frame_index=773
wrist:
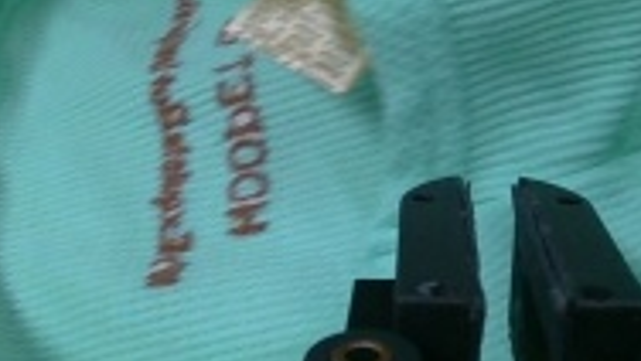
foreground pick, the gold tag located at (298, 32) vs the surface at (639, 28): surface at (639, 28)
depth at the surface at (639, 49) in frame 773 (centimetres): 10.9
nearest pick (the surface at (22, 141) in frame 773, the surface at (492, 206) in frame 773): surface at (492, 206) in frame 773
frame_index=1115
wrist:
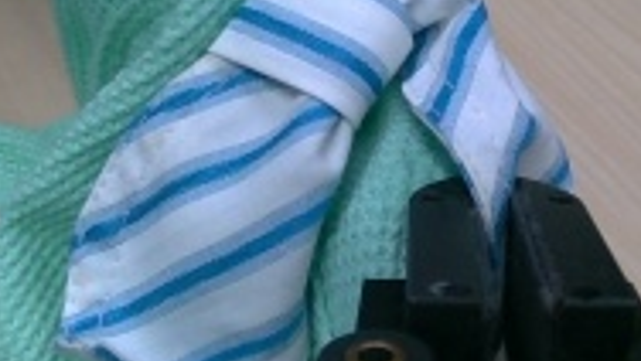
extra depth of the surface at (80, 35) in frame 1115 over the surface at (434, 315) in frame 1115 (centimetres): 6.7
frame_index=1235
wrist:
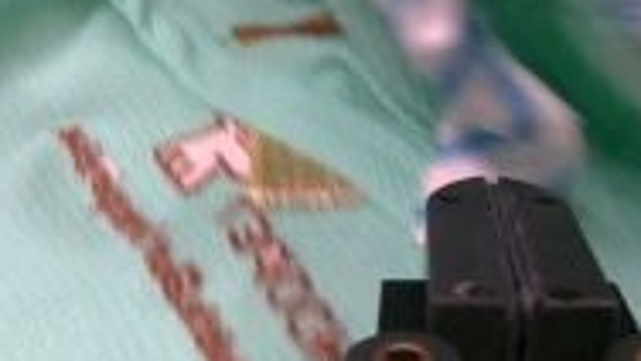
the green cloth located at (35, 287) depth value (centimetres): 15.7
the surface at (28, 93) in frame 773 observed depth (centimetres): 18.0
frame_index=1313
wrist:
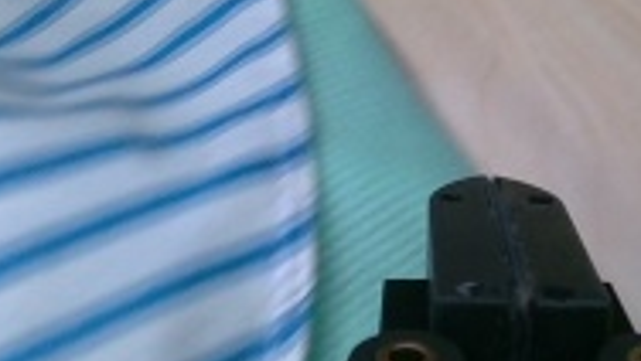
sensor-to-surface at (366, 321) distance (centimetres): 14.1
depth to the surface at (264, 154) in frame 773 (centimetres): 14.0
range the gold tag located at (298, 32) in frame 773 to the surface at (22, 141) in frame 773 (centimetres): 7.5
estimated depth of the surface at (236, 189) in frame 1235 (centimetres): 16.6
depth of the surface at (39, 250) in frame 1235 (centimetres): 16.2
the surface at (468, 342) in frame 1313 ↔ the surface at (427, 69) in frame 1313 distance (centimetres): 11.9
